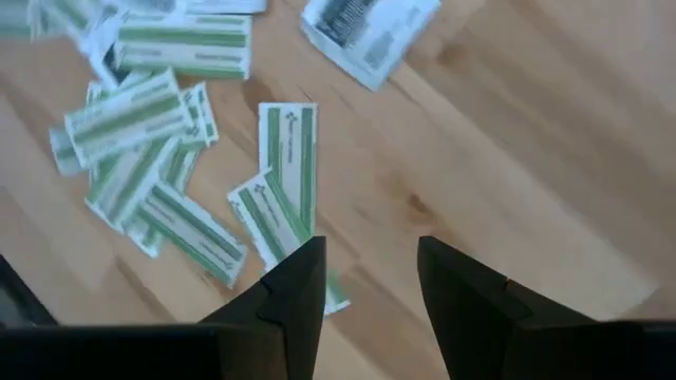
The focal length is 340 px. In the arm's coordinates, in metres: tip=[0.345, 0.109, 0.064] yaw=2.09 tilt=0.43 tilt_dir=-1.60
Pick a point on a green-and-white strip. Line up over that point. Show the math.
Green-and-white strip: at (184, 222)
Where the gripper would land: (415, 209)
Gap right in the picture ≈ -0.146 m
Gap up in the picture ≈ -0.018 m
Picture right, in the arm's axes = (cos(yaw), sin(yaw)) = (cos(2.09), sin(2.09)) = (-0.496, 0.868)
Picture up, in the arm's axes = (-sin(yaw), cos(yaw)) = (-0.868, -0.496)
Move = gap right · picture right + gap up · picture up = -0.146 · (-0.496, 0.868) + (-0.018) · (-0.868, -0.496) = (0.088, -0.118) m
New position = tip + move = (0.345, 0.109) + (0.088, -0.118) = (0.433, -0.009) m
Length of the move = √(0.088² + (-0.118)²) = 0.147 m
Already lined up (within 0.02 m)? 0.147 ≥ 0.02, so no
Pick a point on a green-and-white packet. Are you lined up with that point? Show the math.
Green-and-white packet: at (198, 43)
Where the gripper would land: (415, 209)
Gap right in the picture ≈ -0.126 m
Gap up in the picture ≈ 0.090 m
Picture right, in the arm's axes = (cos(yaw), sin(yaw)) = (cos(2.09), sin(2.09)) = (-0.496, 0.868)
Picture up, in the arm's axes = (-sin(yaw), cos(yaw)) = (-0.868, -0.496)
Move = gap right · picture right + gap up · picture up = -0.126 · (-0.496, 0.868) + 0.090 · (-0.868, -0.496) = (-0.016, -0.154) m
New position = tip + move = (0.345, 0.109) + (-0.016, -0.154) = (0.329, -0.045) m
Length of the move = √((-0.016)² + (-0.154)²) = 0.155 m
Lined up (within 0.02 m)? 0.155 ≥ 0.02, so no
